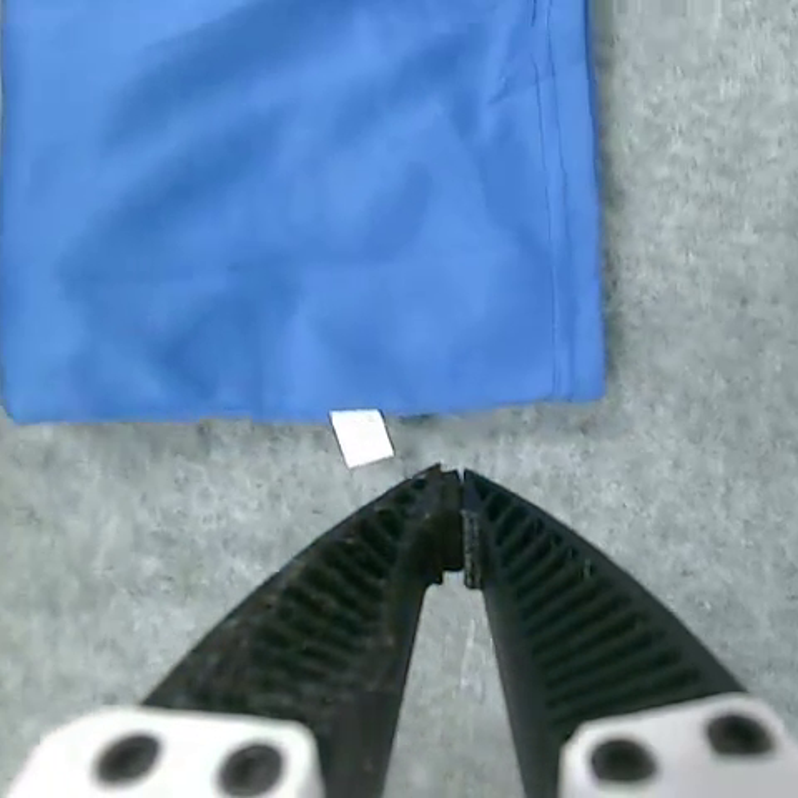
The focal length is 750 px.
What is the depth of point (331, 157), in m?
0.237
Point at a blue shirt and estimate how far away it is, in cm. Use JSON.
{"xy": [305, 198], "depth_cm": 23.6}
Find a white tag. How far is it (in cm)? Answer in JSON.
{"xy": [363, 436], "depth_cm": 25.3}
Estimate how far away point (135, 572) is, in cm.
24.7
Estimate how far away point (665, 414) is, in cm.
27.3
